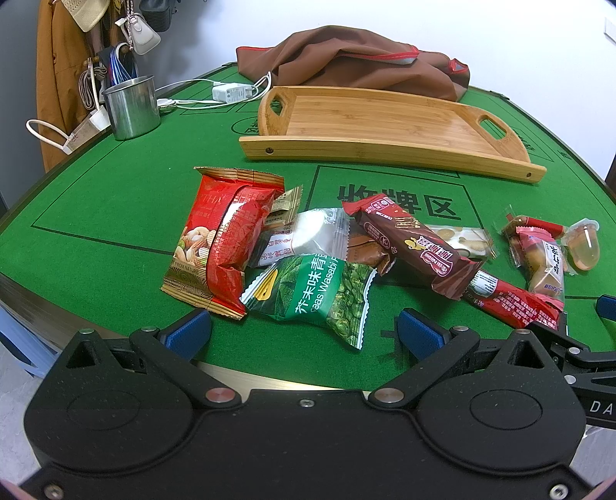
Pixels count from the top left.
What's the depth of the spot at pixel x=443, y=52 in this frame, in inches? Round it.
About 28in.
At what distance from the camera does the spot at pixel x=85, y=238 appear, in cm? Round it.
About 21cm.
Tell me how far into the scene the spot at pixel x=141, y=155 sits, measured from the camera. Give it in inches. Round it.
About 13in.
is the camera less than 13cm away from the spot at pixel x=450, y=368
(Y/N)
Y.
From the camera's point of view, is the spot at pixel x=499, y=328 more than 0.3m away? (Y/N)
N.
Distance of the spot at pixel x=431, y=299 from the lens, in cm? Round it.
About 17cm.
